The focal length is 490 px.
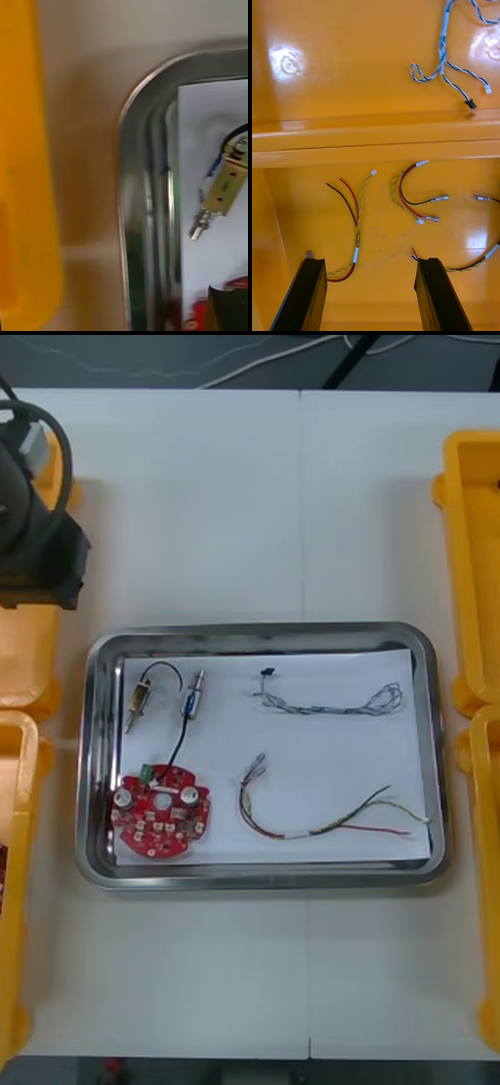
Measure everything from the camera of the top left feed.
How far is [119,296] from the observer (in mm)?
284

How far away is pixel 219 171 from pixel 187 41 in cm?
6.1

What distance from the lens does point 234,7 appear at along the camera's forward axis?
0.210 meters

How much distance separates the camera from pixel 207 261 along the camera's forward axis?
275 millimetres

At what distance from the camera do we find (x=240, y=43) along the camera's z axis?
0.219 m

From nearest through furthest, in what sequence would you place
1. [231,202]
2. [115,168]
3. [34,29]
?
[34,29] → [115,168] → [231,202]

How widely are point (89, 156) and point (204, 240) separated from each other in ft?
0.254

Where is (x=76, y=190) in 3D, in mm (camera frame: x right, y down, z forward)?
(-24, 11, 248)

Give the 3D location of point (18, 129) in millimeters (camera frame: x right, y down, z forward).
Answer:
(-33, -11, 154)

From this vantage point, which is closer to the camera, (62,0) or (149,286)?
(62,0)

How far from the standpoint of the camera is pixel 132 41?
21.3 centimetres

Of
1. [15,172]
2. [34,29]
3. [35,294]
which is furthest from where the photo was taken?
[35,294]

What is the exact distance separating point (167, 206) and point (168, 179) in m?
0.015

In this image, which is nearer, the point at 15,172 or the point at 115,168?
the point at 15,172

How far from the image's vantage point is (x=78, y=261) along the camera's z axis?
0.269 meters

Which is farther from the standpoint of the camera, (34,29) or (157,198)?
(157,198)

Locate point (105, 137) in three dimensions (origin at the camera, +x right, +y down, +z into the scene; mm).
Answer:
(-9, -14, 235)

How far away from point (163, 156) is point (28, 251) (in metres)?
0.085

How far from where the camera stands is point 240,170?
231 mm

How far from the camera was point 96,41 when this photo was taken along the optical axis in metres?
0.212

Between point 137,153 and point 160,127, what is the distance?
27 millimetres

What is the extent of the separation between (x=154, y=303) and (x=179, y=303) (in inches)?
0.80

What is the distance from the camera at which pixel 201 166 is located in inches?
9.65
